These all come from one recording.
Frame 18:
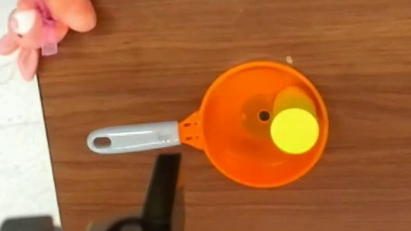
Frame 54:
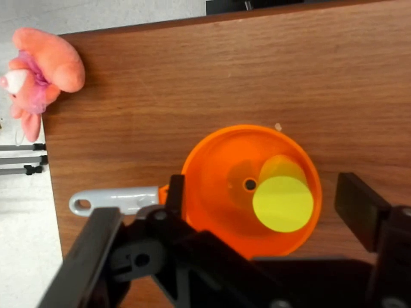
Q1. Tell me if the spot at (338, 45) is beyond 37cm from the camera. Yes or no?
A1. no

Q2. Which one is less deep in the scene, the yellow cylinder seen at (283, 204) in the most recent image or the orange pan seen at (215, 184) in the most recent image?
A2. the yellow cylinder

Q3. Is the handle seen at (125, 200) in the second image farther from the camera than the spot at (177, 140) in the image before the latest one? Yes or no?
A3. no

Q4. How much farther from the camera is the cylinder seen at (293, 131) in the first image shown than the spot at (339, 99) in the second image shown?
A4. 15cm

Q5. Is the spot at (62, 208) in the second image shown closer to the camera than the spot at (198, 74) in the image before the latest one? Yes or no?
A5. yes

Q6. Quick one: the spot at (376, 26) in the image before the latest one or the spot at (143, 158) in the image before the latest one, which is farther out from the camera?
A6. the spot at (143, 158) in the image before the latest one

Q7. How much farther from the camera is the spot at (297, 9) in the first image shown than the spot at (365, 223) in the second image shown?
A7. 26cm

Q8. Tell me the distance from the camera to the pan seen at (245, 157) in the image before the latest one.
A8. 41cm

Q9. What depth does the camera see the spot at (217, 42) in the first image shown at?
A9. 41cm

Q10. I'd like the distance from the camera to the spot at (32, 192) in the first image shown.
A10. 134cm

